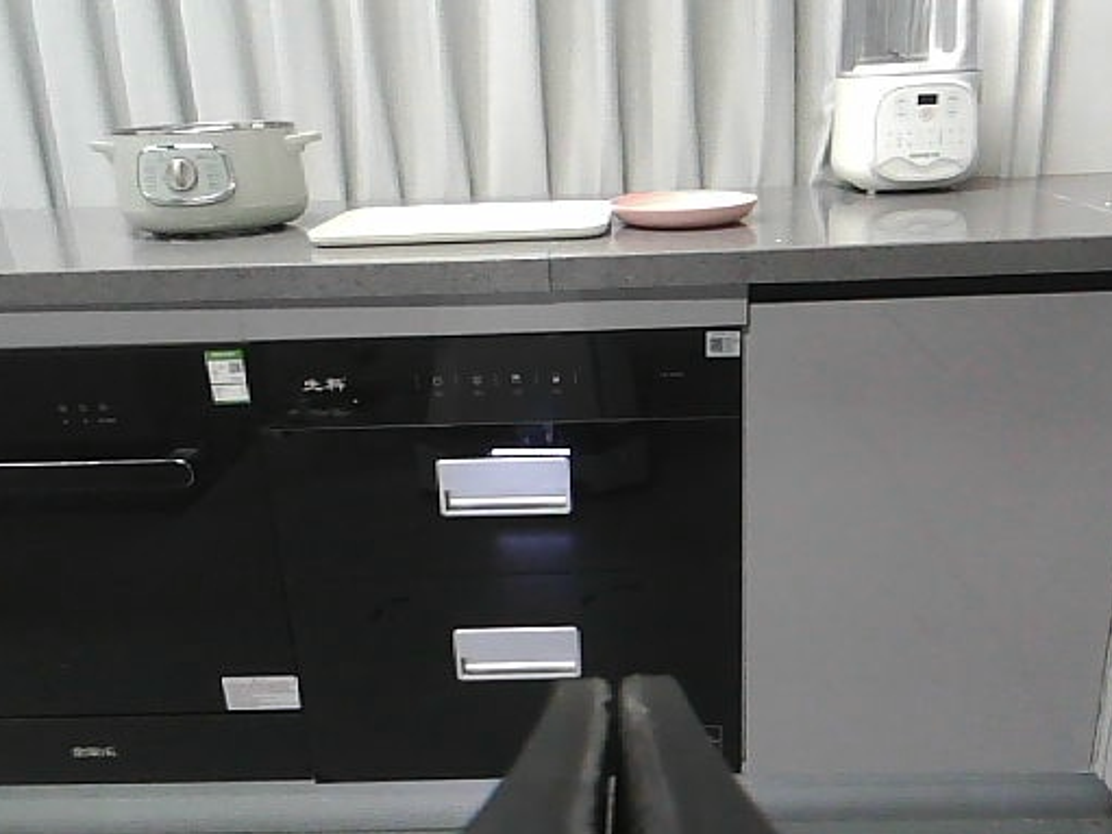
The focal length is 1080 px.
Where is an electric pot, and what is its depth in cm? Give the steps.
Pixel: (186, 175)
Edge pixels: (204, 122), (209, 231)
Span in the image = √((209 - 204)² + (231 - 122)²) = 109 px
Physical span ≈ 13.4 cm
Distance = focal length · physical span / span in the image = 1080 · 13.4 / 109 = 132.8 cm
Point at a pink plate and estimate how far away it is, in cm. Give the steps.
Pixel: (684, 216)
Edge pixels: (614, 209), (749, 209)
Span in the image = 749 - 614 = 135 px
Physical span ≈ 17.8 cm
Distance = focal length · physical span / span in the image = 1080 · 17.8 / 135 = 142.4 cm
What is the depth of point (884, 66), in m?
1.564
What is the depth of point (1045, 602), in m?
1.367
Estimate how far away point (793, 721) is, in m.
1.452
